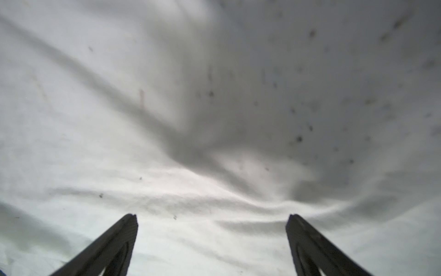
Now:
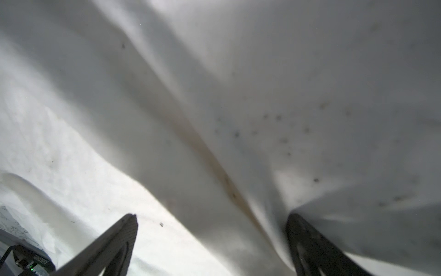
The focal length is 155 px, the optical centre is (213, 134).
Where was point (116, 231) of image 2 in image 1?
on the gripper
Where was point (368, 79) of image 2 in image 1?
out of view
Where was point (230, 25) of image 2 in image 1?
out of view
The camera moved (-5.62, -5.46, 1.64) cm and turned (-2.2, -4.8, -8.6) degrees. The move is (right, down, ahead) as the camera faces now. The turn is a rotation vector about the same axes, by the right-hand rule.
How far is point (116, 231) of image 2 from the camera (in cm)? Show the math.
Same point in image 1: it moves with the camera, so can't triangulate
Depth ≈ 7.7 cm
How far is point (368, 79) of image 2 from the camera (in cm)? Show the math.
Same point in image 1: out of view, so can't triangulate
Depth ≈ 6.5 cm
